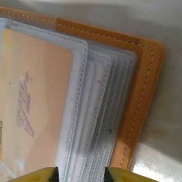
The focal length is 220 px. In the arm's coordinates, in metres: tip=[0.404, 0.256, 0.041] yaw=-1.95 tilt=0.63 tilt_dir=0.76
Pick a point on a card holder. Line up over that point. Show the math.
Card holder: pixel (143, 97)
Going straight down, the gripper lands at: (95, 166)
Gap right in the picture ≈ 0.017 m
Gap up in the picture ≈ 0.032 m
Picture right, in the arm's axes = (cos(yaw), sin(yaw)) = (cos(-1.95), sin(-1.95)) = (-0.370, -0.929)
Picture up, in the arm's axes = (-sin(yaw), cos(yaw)) = (0.929, -0.370)
Move = gap right × picture right + gap up × picture up = 0.017 × (-0.370, -0.929) + 0.032 × (0.929, -0.370) = (0.023, -0.028) m
New position = tip + move = (0.404, 0.256) + (0.023, -0.028) = (0.427, 0.228) m
Distance to move = √(0.023² + (-0.028)²) = 0.036 m
Lined up before the move (within 0.02 m)? 0.036 ≥ 0.02, so no
